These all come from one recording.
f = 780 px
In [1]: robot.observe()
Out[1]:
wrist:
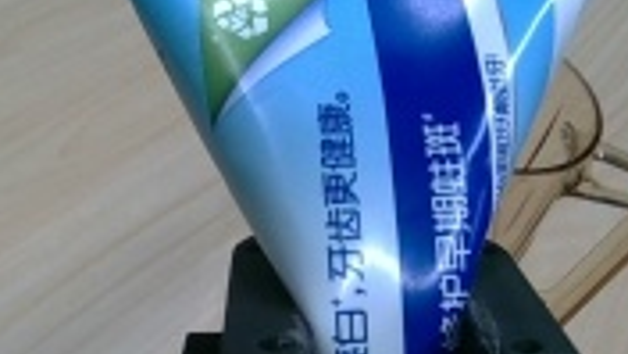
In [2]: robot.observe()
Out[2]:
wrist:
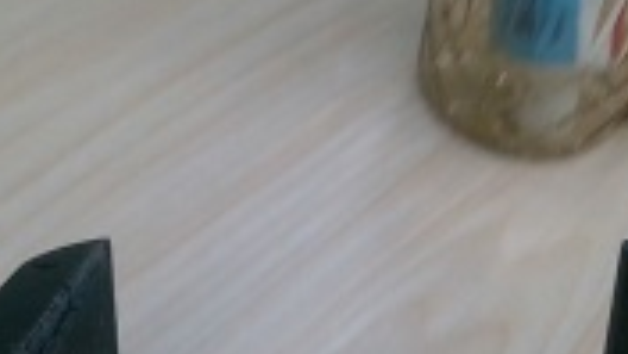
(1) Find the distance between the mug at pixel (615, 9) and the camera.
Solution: 21.3 cm.
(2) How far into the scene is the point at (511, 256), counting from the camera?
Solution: 22.8 cm.
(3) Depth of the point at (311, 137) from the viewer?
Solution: 25.2 cm.
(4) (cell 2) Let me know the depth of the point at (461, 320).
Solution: 21.3 cm.
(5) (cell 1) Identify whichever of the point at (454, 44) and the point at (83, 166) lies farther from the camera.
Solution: The point at (83, 166).
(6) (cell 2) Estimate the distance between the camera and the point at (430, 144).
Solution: 25.4 cm.
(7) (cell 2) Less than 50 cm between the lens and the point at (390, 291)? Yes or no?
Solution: Yes.
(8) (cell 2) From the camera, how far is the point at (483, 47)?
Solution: 23.7 cm.
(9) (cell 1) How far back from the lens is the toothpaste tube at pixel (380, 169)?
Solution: 8.3 cm.
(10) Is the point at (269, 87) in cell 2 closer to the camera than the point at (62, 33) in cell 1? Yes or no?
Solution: Yes.
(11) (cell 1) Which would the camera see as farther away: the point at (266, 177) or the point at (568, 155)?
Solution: The point at (568, 155).
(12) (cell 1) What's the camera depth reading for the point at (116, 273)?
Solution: 27.9 cm.
